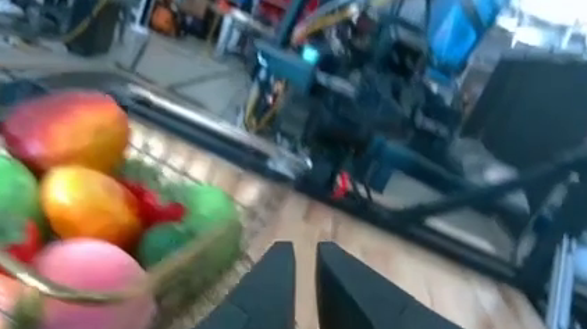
**Find the real distance, not the image one, between the spot at (142, 124) and the spot at (10, 25). Roughly is fine. Spell it out.**
three hundred fifty-five centimetres

**From where the camera stands, is the spot at (199, 164) or the spot at (125, 171) closer?**
the spot at (125, 171)

**Find the depth of the spot at (10, 25). Roughly is fine. Spell it out.**
three hundred forty-four centimetres

**Can you tell how far the spot at (102, 249) is from the camera? Roughly is fine. Spell it out.**
twenty-five centimetres

**Can you tell how far the spot at (142, 124) is from the camera? Roughly is fine. Spell it out.**
seventy centimetres

**Camera-wise, the spot at (145, 195) or the spot at (390, 68), which is closer?**
the spot at (145, 195)

**How much distance lies between the spot at (125, 171) and the spot at (199, 164), point to point? Roughly is fine. Spell it out.**
twenty-nine centimetres

